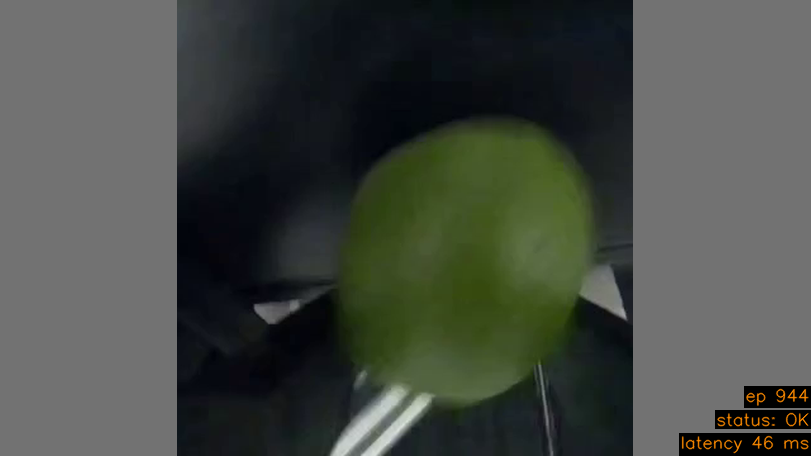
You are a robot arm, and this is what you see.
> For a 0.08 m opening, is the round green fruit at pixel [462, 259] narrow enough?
yes
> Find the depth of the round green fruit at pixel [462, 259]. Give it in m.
0.074 m
